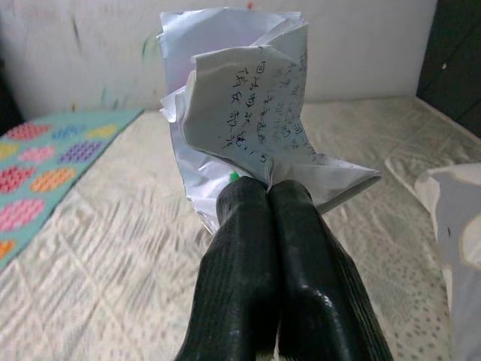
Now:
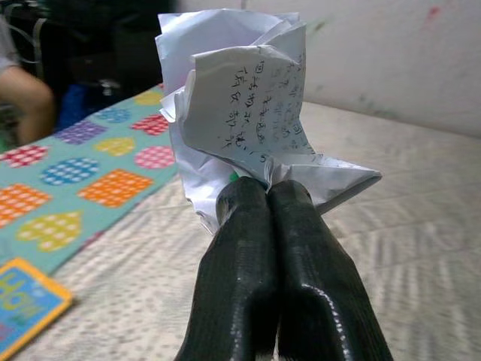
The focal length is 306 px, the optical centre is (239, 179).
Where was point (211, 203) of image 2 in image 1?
moved
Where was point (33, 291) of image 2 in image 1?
out of view
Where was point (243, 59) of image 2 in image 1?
moved
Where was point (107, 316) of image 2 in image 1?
out of view
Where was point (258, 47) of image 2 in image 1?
moved
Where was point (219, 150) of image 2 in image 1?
moved
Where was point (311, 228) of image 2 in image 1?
on the gripper
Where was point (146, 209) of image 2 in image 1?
[10, 275]
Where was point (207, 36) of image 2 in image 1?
moved
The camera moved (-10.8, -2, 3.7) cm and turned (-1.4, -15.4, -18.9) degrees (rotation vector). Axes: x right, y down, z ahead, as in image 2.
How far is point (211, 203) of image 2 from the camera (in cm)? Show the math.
Same point in image 1: it moved, so can't triangulate
Depth by eye ≈ 12.9 cm
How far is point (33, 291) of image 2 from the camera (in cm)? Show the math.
Same point in image 1: out of view, so can't triangulate
Depth by eye ≈ 49.6 cm
